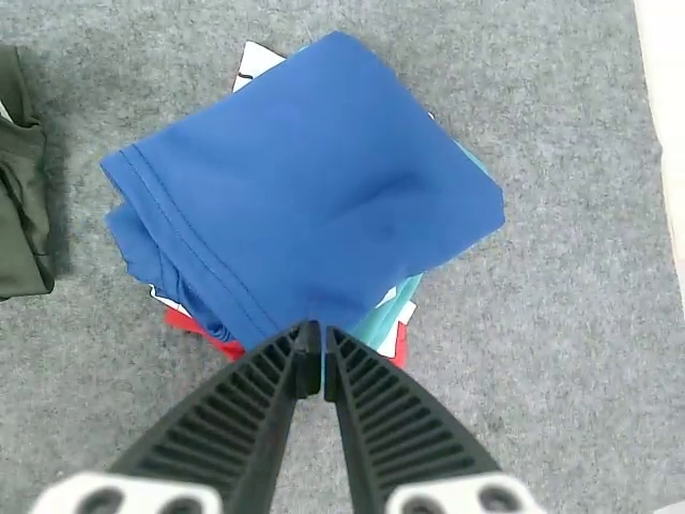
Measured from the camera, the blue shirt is 24.7 centimeters away.
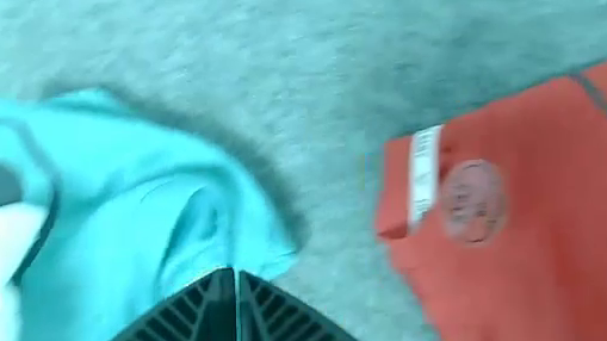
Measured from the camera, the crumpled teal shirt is 23.9 centimeters away.
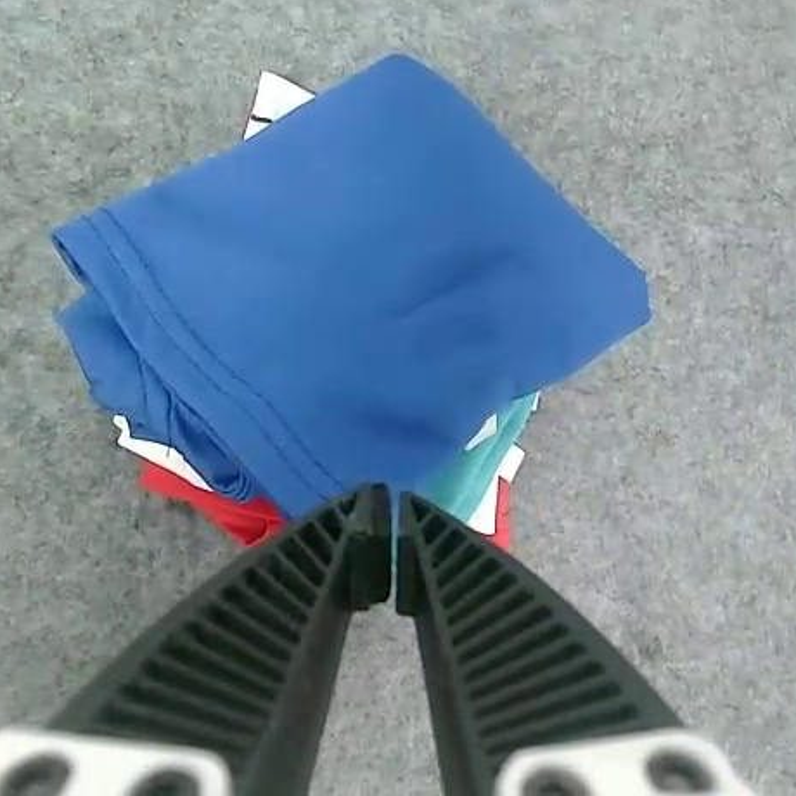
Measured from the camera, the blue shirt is 26.8 centimeters away.
